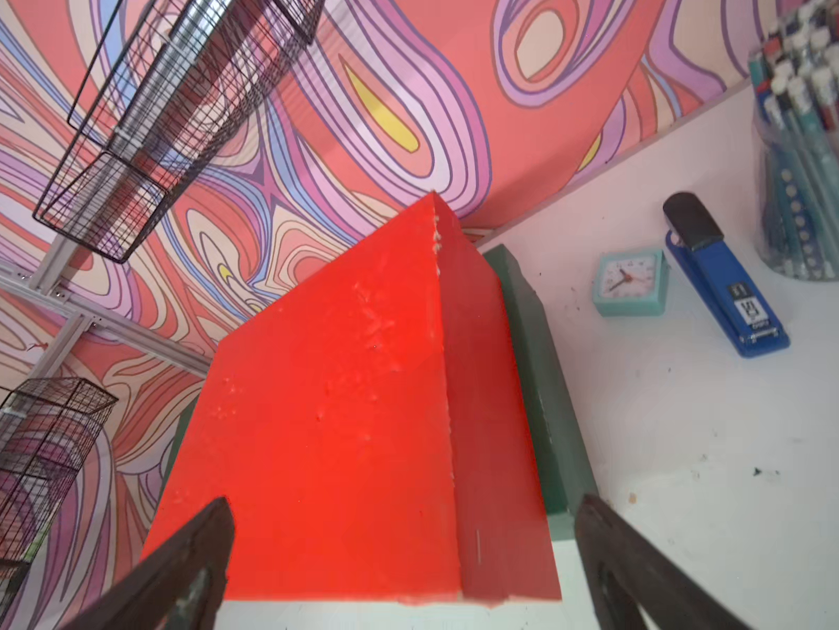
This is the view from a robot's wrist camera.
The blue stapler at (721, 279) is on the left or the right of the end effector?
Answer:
right
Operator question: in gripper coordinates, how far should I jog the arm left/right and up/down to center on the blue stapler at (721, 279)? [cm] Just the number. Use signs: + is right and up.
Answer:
[27.3, -2.4]
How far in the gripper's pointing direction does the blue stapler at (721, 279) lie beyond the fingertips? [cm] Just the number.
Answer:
22.9
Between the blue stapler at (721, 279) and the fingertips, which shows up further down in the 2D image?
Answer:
the fingertips
